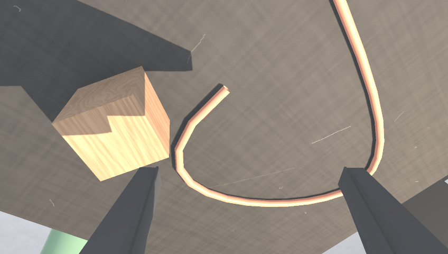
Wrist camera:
Q1. What side-to-side motion aligns the claw with the cube?
[1] 0.06 m right
[2] 0.06 m left
A1. 2

Q2. How far is pixel (x=241, y=248) from where the fingertips are?
[1] 0.39 m
[2] 1.69 m
[3] 0.18 m
[4] 0.81 m
A2. 3

Q3. Does pixel (x=416, y=179) lie on the left-hand or right-hand side of the gripper?
[1] left
[2] right
A3. 2

Q4. Does the end effector need a leftward or rightward shift to align with pixel (x=350, y=33)?
[1] right
[2] left
A4. 1

